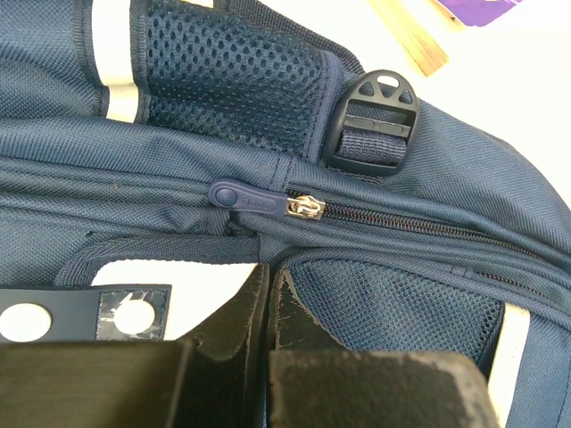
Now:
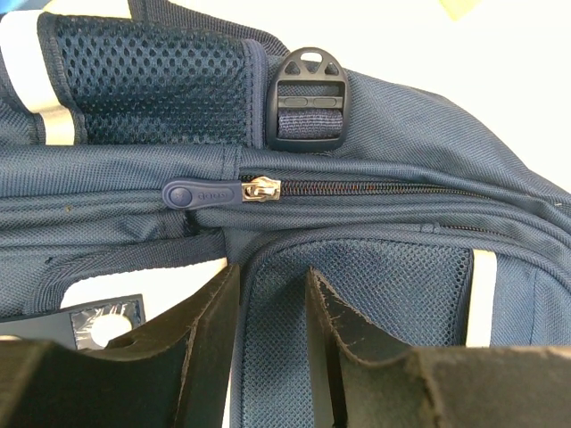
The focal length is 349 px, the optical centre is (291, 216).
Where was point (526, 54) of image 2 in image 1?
[508, 114]
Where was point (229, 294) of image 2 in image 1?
on the gripper
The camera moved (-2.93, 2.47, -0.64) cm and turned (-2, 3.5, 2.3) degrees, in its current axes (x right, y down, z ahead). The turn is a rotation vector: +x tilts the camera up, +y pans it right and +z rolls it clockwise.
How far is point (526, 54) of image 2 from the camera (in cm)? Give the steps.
Match in image 1: (508, 114)
Lens distortion: small
Without the rotation = (508, 114) rotated by (2, -3.5, -2.3) degrees = (477, 96)
Parallax in x = 477 - 526 = -49 px
Pixels from centre = 477 - 291 = 186 px
Depth = (focal length * move right - pixels from centre * move ahead) / parallax = (349 * (-2.93) - 186 * (-0.64)) / (-49) = (-1022.57 - (-119.04)) / (-49) = -903.53 / (-49) = 18.4 cm
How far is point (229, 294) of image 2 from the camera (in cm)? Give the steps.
Match in image 1: it moves with the camera, so can't triangulate
Estimated depth: about 11.7 cm
